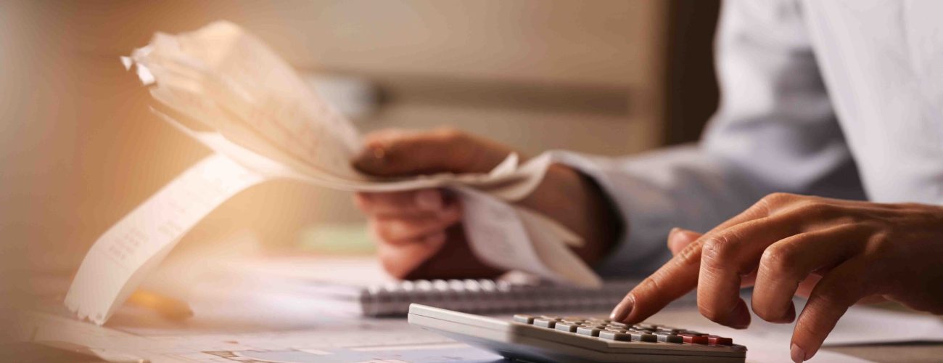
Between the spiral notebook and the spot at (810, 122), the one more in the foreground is the spiral notebook.
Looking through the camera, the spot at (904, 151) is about 36.7 inches away.
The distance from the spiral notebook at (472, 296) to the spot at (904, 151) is 12.2 inches.
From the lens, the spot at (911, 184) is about 36.2 inches away.
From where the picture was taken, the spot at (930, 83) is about 35.0 inches away.
